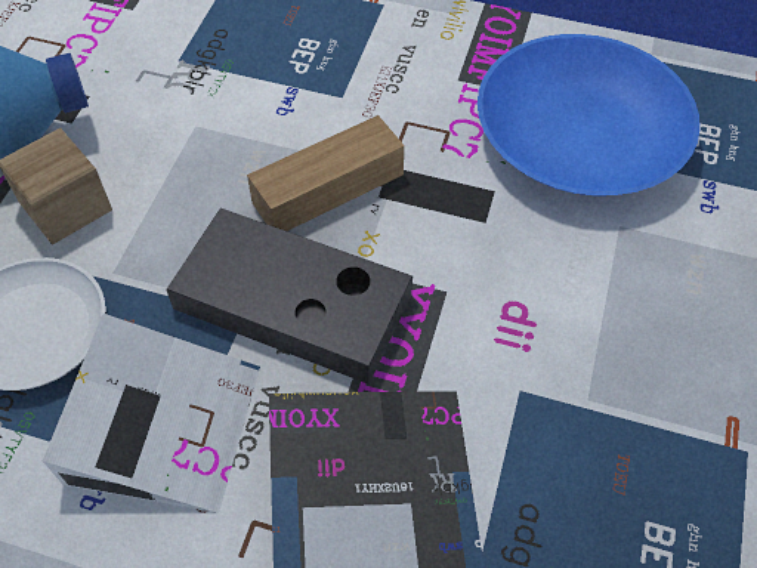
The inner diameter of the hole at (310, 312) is 1.5 cm.
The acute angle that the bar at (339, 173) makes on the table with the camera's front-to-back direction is 57°.
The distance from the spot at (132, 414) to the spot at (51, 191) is 12.5 cm.
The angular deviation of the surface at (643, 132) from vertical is 78°.
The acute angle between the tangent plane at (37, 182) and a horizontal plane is 0°.
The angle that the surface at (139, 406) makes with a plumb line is 68°.
